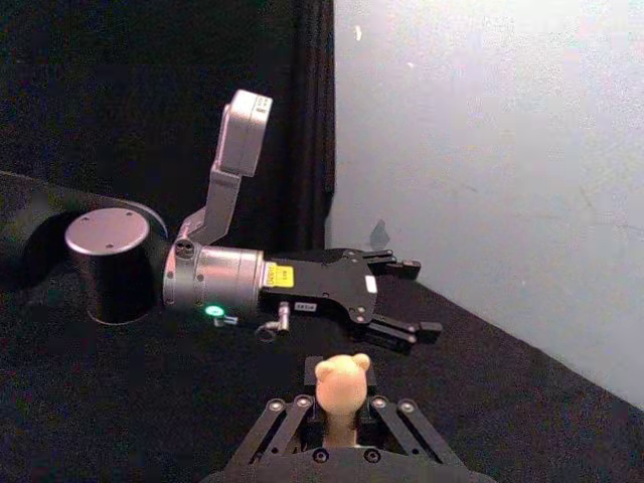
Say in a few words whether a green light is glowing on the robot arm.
Yes, it is glowing green
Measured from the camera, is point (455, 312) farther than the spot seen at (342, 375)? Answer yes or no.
yes
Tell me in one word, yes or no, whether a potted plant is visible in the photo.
No
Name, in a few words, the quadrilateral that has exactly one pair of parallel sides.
A trapezoid (or trapezium)
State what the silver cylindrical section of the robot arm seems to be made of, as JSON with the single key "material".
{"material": "metal"}
